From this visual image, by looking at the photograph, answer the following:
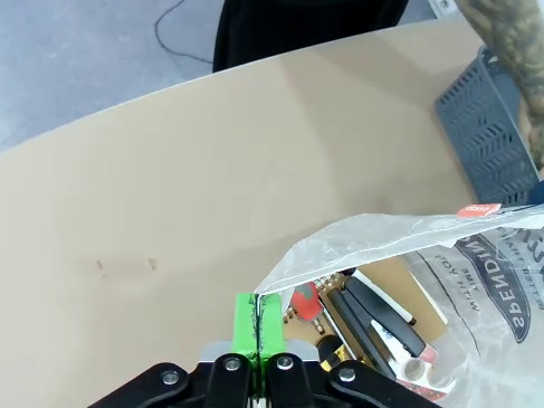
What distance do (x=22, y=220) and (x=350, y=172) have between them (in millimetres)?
376

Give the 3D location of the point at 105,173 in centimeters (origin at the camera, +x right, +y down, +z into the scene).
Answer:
(-18.5, -3.3, 42.7)

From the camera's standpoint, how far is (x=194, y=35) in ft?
4.869

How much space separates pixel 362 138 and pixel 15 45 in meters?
1.605

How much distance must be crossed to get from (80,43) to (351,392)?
5.504ft

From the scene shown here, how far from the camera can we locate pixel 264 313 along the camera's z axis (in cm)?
13.4

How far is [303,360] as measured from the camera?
10.9 centimetres

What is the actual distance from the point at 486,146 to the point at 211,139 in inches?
11.67

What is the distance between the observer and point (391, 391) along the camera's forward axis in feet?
0.300

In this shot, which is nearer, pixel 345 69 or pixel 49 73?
pixel 345 69

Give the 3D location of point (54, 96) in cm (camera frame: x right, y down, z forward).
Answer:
(-82.4, -40.6, 135.1)

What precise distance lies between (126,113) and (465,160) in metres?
0.382

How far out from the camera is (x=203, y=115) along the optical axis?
45.9 cm

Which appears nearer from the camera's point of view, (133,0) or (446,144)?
(446,144)

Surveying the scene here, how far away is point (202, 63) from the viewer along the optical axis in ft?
4.796

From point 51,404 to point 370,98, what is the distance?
503mm

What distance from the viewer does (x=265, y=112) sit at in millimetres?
469

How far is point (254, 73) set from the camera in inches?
18.81

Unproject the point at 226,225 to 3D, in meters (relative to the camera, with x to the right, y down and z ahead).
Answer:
(-0.049, 0.023, 0.436)

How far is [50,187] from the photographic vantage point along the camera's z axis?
1.356 ft
